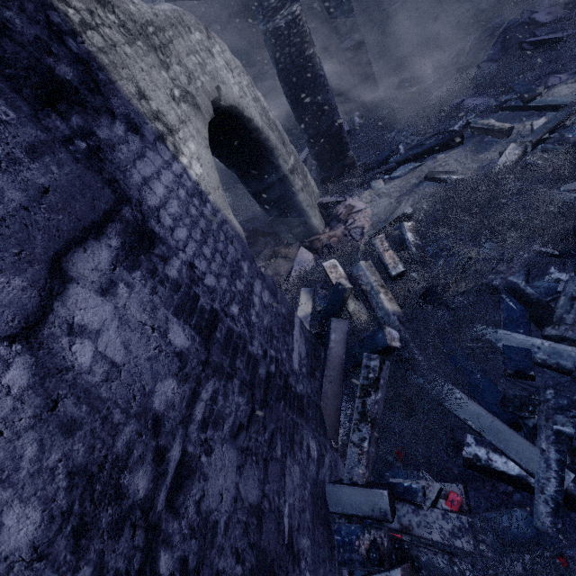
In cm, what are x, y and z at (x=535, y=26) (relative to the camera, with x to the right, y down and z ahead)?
(560, -593, 653)

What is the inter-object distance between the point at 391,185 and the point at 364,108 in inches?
177

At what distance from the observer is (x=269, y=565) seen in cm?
163

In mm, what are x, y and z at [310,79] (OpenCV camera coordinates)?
(469, -4259, 5887)

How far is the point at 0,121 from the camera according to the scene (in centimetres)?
113

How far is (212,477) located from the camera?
1515mm

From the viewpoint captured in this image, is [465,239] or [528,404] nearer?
[528,404]

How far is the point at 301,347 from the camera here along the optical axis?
3.03m

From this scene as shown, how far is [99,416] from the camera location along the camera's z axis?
1074 mm

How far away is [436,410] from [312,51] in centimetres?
661

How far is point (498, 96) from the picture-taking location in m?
5.79

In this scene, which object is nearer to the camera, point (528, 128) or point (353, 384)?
point (353, 384)

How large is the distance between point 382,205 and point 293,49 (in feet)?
11.8

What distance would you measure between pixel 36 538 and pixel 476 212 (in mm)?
4776

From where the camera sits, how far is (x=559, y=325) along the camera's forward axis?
8.46 ft

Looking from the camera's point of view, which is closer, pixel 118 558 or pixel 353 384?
pixel 118 558

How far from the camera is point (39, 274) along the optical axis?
105 centimetres

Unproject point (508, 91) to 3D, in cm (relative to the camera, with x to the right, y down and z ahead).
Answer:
(452, -404, 591)

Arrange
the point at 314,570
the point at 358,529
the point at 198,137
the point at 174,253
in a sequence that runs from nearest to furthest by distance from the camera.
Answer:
the point at 174,253 < the point at 314,570 < the point at 358,529 < the point at 198,137

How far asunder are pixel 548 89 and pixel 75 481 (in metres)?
8.25

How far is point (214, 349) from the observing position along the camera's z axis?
1833 millimetres

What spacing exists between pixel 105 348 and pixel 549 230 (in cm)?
426

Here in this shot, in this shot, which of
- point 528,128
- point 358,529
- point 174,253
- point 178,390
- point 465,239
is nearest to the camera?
point 178,390
